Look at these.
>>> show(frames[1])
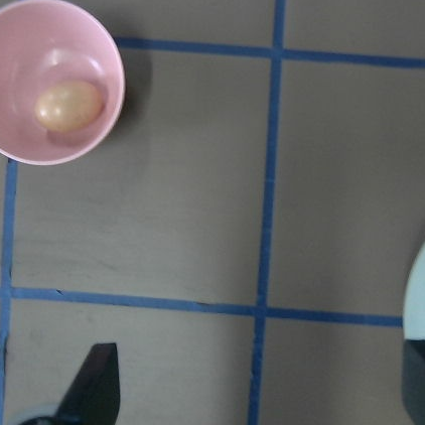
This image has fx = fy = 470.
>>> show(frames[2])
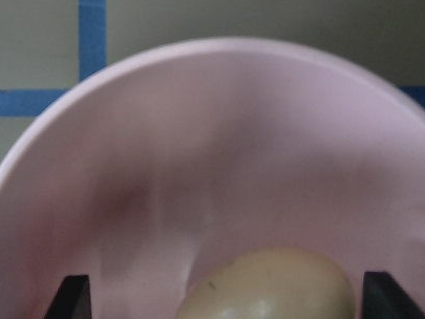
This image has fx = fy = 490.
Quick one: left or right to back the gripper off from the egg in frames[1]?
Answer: right
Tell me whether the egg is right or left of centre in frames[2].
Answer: right
